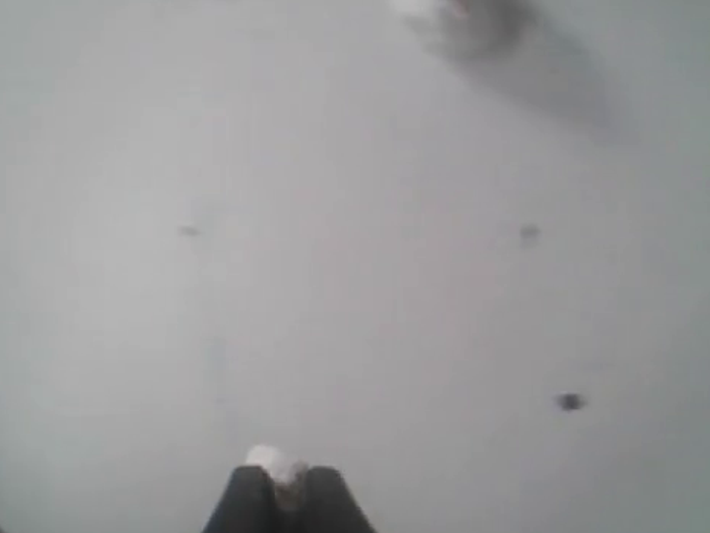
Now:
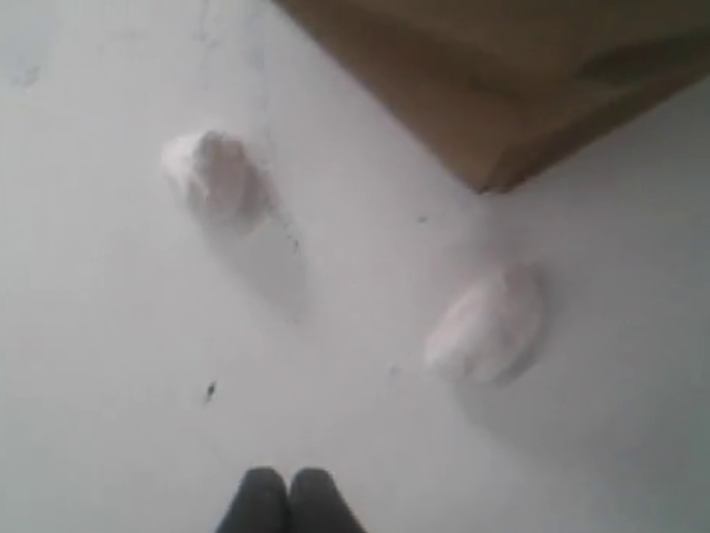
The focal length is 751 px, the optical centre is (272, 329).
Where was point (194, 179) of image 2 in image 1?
[441, 4]
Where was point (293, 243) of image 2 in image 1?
[573, 42]
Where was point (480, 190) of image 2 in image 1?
out of view
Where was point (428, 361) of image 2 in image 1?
out of view
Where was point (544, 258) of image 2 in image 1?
out of view
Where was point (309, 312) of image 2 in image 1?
[611, 114]
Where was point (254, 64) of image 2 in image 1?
out of view
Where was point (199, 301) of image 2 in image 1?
[476, 146]
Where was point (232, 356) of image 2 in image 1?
[529, 193]
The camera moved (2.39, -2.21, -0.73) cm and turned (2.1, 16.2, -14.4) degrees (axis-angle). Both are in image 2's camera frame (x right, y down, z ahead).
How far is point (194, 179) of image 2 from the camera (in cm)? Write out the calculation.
In image 1: (441, 4)
Lens distortion: small
With the camera's turn undone = (441, 4) rotated by (-2.1, -16.2, 14.4) degrees = (295, 71)
Shift in y = 71 - 179 = -108 px
Pixels from centre = 71 - 329 = -258 px
Depth = (focal length * move down - pixels from centre * move ahead) / shift = (751 * (-2.21) - (-258) * (-0.73)) / (-108) = (-1659.71 - 188.34) / (-108) = -1848.05 / (-108) = 17.1 cm
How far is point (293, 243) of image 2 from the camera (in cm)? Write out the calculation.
In image 1: (573, 42)
Lens distortion: small
With the camera's turn undone = (573, 42) rotated by (-2.1, -16.2, 14.4) degrees = (398, 145)
Shift in x = 398 - 293 = 105 px
Pixels from centre = 398 - 272 = 126 px
Depth = (focal length * move right - pixels from centre * move ahead) / shift = (751 * 2.39 - 126 * (-0.73)) / 105 = (1794.89 - (-91.98)) / 105 = 1886.87 / 105 = 18.0 cm
